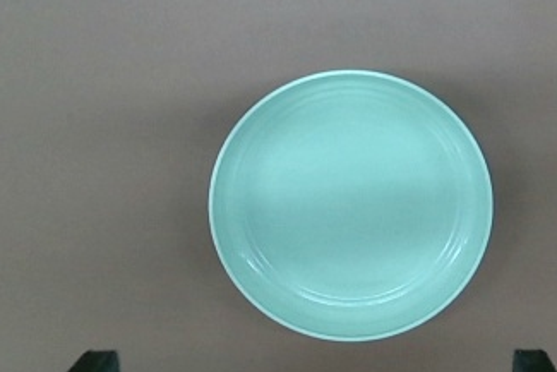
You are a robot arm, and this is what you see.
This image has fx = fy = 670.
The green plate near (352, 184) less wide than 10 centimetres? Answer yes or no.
no
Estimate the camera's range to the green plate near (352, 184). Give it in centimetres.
About 48.1 centimetres.
